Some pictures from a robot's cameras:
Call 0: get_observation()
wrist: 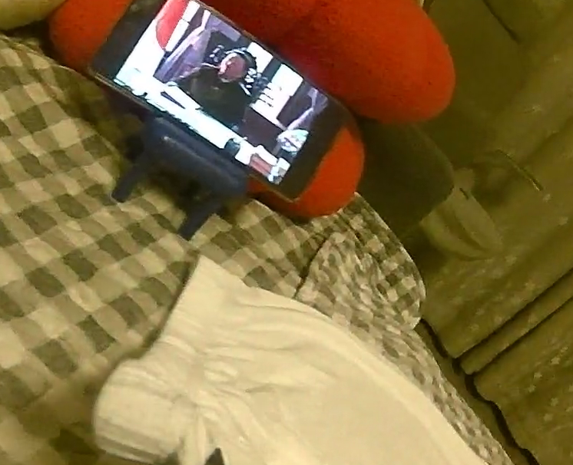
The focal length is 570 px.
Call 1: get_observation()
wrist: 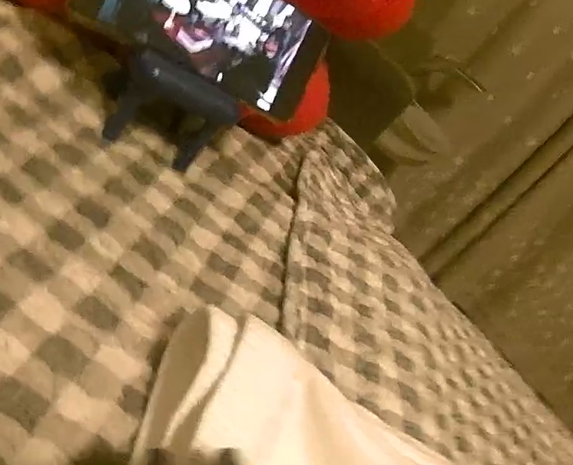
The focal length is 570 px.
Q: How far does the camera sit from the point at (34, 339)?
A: about 18.7 centimetres
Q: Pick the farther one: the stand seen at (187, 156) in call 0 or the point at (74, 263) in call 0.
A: the stand seen at (187, 156) in call 0
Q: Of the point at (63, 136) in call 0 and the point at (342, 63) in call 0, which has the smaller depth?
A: the point at (63, 136) in call 0
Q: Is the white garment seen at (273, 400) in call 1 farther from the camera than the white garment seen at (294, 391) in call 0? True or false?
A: false
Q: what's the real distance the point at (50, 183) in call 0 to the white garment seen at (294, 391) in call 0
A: about 18.3 centimetres
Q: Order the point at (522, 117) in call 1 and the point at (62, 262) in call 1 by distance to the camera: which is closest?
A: the point at (62, 262) in call 1
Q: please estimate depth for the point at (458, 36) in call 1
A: about 183.6 centimetres
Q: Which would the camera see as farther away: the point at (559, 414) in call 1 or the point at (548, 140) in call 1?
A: the point at (559, 414) in call 1
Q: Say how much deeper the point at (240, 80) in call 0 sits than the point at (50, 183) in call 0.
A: about 4.8 centimetres
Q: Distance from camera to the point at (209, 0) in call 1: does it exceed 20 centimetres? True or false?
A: true
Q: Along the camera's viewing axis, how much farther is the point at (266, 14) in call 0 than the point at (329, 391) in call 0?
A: about 9.1 centimetres
